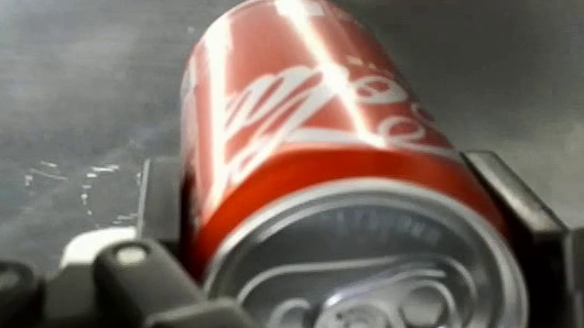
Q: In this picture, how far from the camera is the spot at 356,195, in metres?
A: It's roughly 0.133 m from the lens.
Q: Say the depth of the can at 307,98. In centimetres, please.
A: The depth is 15.4 cm.
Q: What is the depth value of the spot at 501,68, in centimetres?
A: 23.3 cm or so.
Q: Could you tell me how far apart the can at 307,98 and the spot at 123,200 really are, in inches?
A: Just about 5.2 in.
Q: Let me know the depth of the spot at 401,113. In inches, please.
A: That's 6.0 in.
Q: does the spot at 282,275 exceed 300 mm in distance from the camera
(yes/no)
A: No.
